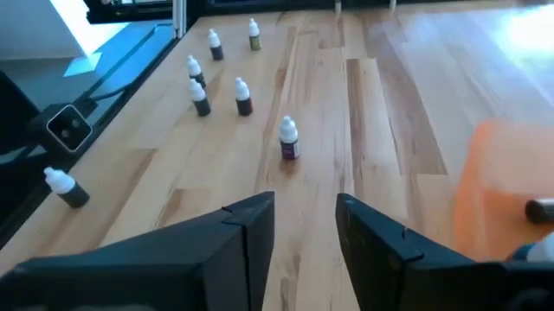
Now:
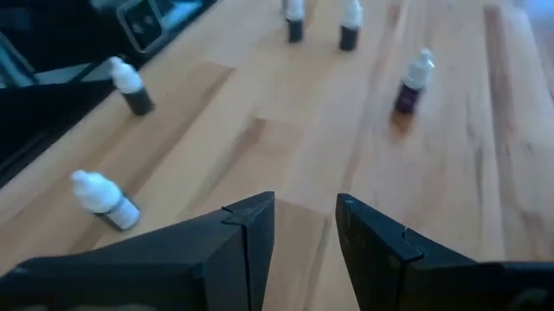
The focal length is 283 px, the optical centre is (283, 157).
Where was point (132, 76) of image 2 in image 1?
[65, 178]
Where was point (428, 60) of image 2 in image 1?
[291, 123]
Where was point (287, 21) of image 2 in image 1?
[193, 101]
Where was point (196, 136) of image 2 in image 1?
[129, 215]
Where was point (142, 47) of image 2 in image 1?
[72, 148]
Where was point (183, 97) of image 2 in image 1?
[114, 183]
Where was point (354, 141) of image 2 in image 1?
[253, 190]
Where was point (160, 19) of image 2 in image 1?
[86, 119]
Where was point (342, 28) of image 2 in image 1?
[236, 100]
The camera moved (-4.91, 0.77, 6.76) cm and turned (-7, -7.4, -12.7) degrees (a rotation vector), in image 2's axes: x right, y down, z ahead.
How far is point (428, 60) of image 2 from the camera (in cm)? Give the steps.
In image 1: (291, 123)
Lens distortion: small
Without the rotation = (291, 123) rotated by (7, 7.4, 12.7) degrees = (340, 94)
Disparity in x = 340 - 428 = -88 px
Pixels from centre = 340 - 283 = 57 px
Depth = (focal length · move right - pixels from centre · move ahead) / disparity = (283 · (-4.91) - 57 · 6.76) / (-88) = (-1389.53 - 385.32) / (-88) = -1774.85 / (-88) = 20.2 cm
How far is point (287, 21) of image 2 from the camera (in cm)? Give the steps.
In image 1: (193, 101)
Lens distortion: small
Without the rotation = (193, 101) rotated by (7, 7.4, 12.7) degrees = (247, 52)
Disparity in x = 247 - 287 = -40 px
Pixels from centre = 247 - 283 = -36 px
Depth = (focal length · move right - pixels from centre · move ahead) / disparity = (283 · (-4.91) - (-36) · 6.76) / (-40) = (-1389.53 - (-243.36)) / (-40) = -1146.17 / (-40) = 28.7 cm
